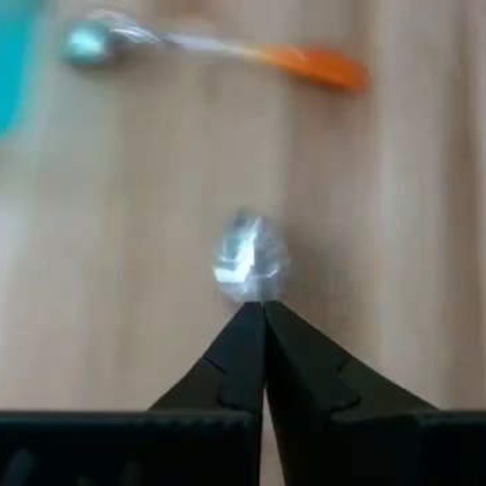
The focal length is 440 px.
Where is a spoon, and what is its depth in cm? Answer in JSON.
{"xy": [250, 258], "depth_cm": 19.0}
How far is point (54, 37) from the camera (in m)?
0.249
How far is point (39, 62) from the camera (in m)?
0.247
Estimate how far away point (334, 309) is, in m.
0.185
